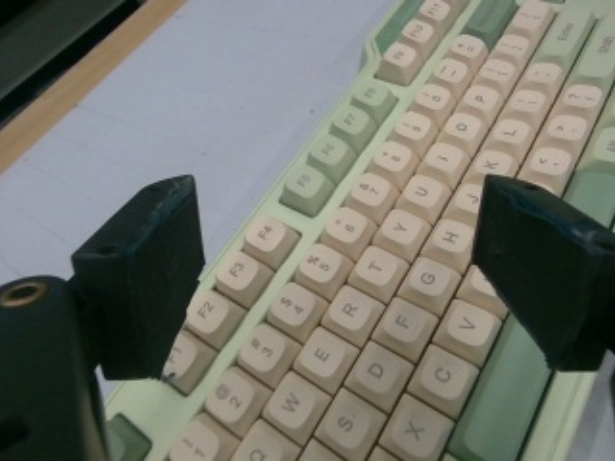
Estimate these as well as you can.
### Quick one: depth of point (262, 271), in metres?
About 0.164 m.

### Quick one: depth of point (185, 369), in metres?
About 0.149 m.

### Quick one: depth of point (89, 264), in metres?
About 0.073 m.

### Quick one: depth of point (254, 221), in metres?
About 0.172 m.

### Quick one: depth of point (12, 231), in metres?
About 0.276 m.

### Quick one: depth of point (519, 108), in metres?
About 0.177 m.

